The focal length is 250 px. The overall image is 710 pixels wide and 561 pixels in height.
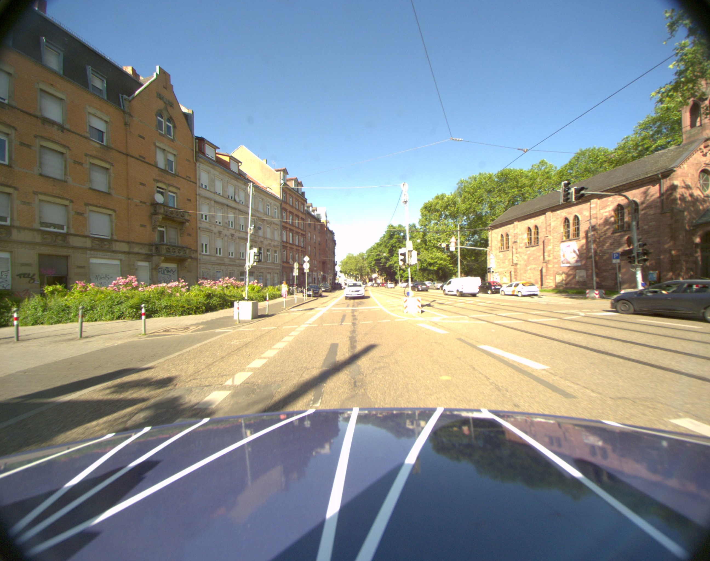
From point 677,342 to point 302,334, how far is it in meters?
10.6

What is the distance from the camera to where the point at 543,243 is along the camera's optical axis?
1153 inches

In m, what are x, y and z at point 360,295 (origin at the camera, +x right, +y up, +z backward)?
(0.38, -1.12, -23.31)

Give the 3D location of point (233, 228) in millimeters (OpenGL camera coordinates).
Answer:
(-14792, 6534, -29980)

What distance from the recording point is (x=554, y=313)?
523 inches

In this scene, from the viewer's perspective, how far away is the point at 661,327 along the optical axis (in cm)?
895

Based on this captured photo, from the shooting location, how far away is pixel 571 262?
26255 mm

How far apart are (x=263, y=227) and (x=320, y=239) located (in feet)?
72.5

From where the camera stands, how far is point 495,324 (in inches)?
395

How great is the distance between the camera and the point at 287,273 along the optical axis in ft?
137

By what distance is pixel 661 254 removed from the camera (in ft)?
63.0

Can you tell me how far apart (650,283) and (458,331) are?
21.9 m

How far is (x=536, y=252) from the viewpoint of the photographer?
30.3 metres

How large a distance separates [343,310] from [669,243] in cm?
2513

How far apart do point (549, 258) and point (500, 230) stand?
9175 mm

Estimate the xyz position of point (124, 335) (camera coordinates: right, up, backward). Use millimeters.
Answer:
(-7516, -1706, -8091)

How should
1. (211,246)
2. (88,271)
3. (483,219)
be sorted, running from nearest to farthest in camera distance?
(88,271) < (211,246) < (483,219)

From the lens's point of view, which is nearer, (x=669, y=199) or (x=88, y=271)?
(x=88, y=271)

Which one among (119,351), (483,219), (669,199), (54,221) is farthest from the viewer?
(483,219)

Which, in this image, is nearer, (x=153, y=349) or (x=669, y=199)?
(x=153, y=349)

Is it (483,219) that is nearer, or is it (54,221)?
(54,221)

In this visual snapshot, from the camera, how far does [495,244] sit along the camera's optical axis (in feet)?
122

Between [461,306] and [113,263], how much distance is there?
85.2ft
